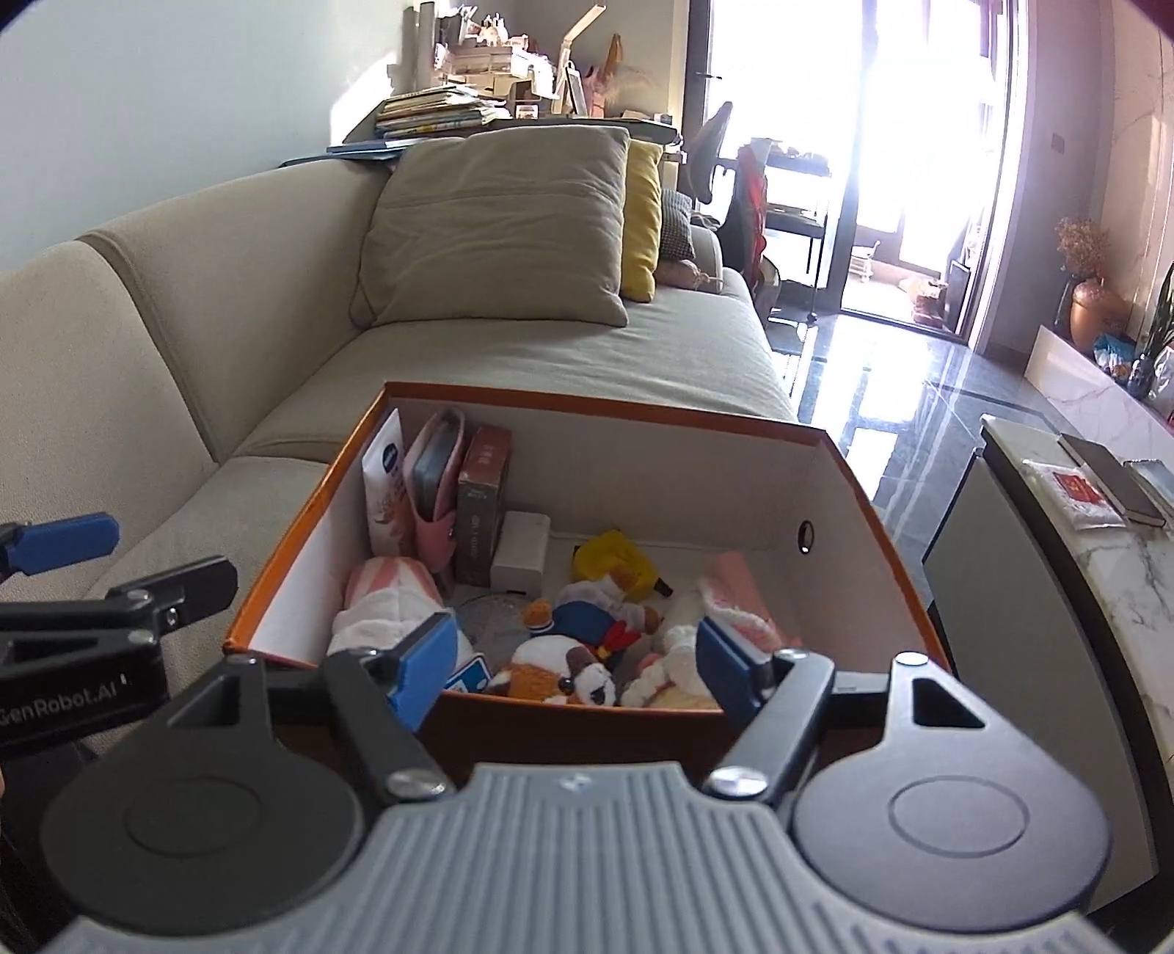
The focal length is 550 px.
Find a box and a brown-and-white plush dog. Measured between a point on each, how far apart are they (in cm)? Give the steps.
Box: at (486, 459), depth ≈ 32.9 cm
Brown-and-white plush dog: at (556, 671), depth ≈ 24.7 cm
Offset in the image plane ≈ 11.2 cm
Depth offset = 32.9 − 24.7 = 8.2 cm
Distance = √(offset in the image plane² + depth offset²) = √(11.2² + 8.2²) = 13.9 cm
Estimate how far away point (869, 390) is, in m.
1.769
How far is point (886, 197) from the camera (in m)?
2.643
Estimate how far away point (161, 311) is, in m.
0.451
